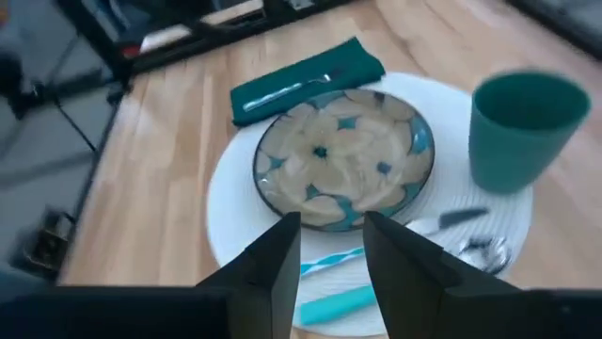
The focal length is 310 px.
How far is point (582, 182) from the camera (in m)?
0.295
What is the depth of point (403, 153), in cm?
35.3
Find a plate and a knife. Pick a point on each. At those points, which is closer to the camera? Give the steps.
Plate: at (343, 160), depth ≈ 37.2 cm
Knife: at (427, 226), depth ≈ 30.4 cm
Depths: 30.4 < 37.2
Closer to the camera: knife
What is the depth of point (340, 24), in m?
0.588
